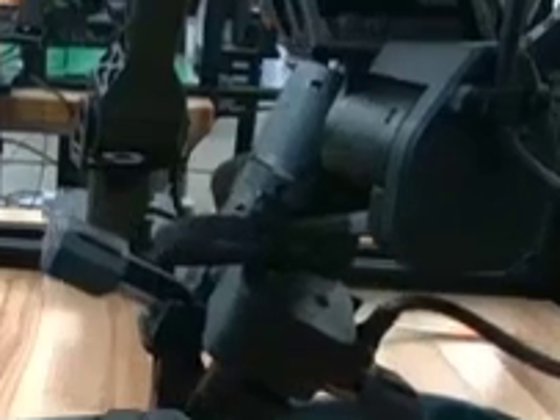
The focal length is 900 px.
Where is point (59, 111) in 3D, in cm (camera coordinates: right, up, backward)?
(-41.6, 18.7, -166.7)

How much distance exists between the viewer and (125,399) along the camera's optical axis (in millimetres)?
530

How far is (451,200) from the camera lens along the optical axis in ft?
1.073

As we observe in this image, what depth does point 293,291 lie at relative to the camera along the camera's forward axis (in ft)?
1.207

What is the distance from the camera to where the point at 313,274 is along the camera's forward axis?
38.6cm

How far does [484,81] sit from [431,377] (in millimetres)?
326

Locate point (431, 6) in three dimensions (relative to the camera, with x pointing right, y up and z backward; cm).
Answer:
(5.7, 8.0, -39.0)

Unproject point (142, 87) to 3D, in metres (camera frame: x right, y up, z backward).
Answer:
(-0.105, 0.092, -0.679)

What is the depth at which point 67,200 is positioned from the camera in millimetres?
803

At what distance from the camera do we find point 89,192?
733mm

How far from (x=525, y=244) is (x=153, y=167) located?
43.0 cm

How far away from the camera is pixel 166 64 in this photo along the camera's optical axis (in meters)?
0.673

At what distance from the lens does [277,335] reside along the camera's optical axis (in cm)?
35.5

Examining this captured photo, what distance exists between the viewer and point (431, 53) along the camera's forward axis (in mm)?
340

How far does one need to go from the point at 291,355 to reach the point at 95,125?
1.277 feet
